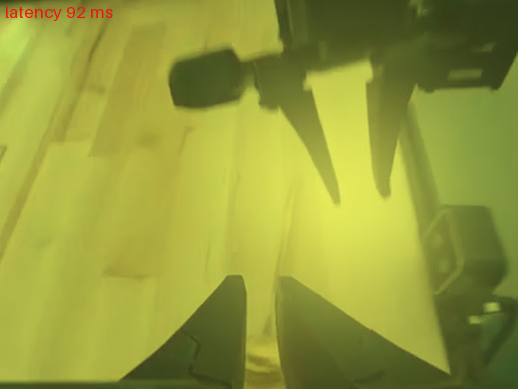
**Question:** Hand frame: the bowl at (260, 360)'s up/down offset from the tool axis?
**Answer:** 11.2 cm down.

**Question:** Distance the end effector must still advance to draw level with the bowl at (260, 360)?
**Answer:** About 11.6 cm.

